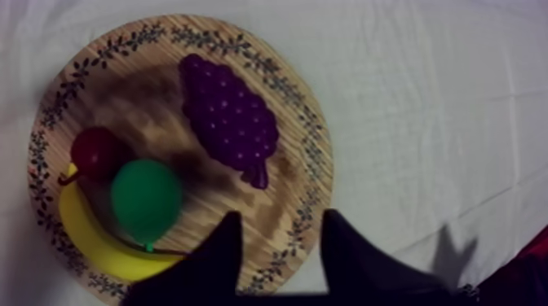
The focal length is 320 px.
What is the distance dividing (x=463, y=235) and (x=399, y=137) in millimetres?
221

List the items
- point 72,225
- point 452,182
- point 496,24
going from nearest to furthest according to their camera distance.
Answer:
point 72,225 < point 452,182 < point 496,24

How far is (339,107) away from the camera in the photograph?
352 mm

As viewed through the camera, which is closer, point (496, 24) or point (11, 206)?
point (11, 206)

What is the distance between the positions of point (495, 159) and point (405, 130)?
23.3cm

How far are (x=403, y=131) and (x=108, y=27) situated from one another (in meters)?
0.368

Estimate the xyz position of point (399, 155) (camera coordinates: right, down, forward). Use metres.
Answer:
(0.161, 0.001, 0.381)

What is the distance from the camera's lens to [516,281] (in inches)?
17.81

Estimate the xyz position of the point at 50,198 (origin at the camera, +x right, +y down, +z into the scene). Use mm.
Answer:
(-227, 45, 259)

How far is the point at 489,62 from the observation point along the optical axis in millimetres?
441

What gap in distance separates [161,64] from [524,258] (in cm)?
75.4

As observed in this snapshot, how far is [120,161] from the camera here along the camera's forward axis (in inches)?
10.44

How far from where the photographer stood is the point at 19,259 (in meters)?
0.253

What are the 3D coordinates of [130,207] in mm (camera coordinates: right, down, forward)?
(-118, 44, 240)

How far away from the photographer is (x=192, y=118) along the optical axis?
28.4 centimetres

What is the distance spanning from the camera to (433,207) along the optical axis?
1.332ft

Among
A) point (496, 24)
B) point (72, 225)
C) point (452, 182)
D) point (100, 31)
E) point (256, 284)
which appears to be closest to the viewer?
point (72, 225)

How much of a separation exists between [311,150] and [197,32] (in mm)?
171

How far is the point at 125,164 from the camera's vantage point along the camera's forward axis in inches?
10.07

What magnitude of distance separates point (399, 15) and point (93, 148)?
15.65 inches

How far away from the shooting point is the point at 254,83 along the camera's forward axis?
0.315 metres

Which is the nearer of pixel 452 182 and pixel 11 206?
pixel 11 206

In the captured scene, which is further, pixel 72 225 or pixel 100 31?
pixel 100 31
